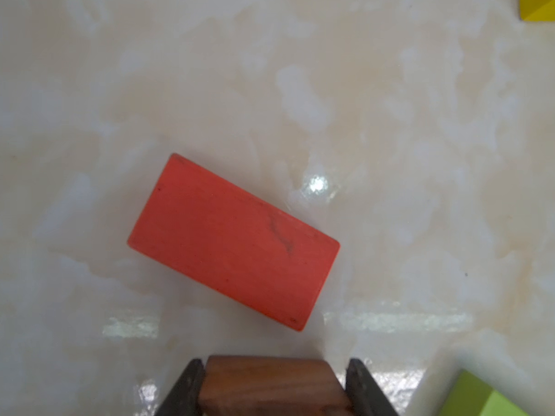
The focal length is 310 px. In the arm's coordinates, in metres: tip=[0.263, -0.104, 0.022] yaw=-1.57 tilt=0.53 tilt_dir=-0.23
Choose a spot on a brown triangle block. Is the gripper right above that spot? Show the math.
Brown triangle block: at (273, 393)
Where the gripper would land: (278, 378)
Offset right in the picture ≈ -0.004 m
Offset up in the picture ≈ 0.004 m
Picture right, in the arm's axes = (cos(yaw), sin(yaw)) = (cos(-1.57), sin(-1.57)) = (0.001, -1.000)
Picture up, in the arm's axes = (-sin(yaw), cos(yaw)) = (1.000, 0.001)
Move = offset right × picture right + offset up × picture up = -0.004 × (0.001, -1.000) + 0.004 × (1.000, 0.001) = (0.004, 0.004) m
Target = tip + move = (0.263, -0.104) + (0.004, 0.004) = (0.267, -0.100) m
Distance to move = √(0.004² + 0.004²) = 0.006 m
Lined up (within 0.02 m)? 0.006 < 0.02, so yes
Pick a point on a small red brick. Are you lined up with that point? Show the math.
Small red brick: at (232, 241)
Where the gripper would land: (278, 378)
Offset right in the picture ≈ -0.015 m
Offset up in the picture ≈ 0.040 m
Picture right, in the arm's axes = (cos(yaw), sin(yaw)) = (cos(-1.57), sin(-1.57)) = (0.001, -1.000)
Picture up, in the arm's axes = (-sin(yaw), cos(yaw)) = (1.000, 0.001)
Move = offset right × picture right + offset up × picture up = -0.015 × (0.001, -1.000) + 0.040 × (1.000, 0.001) = (0.040, 0.015) m
Target = tip + move = (0.263, -0.104) + (0.040, 0.015) = (0.303, -0.089) m
Distance to move = √(0.040² + 0.015²) = 0.043 m
Lined up (within 0.02 m)? 0.043 ≥ 0.02, so no
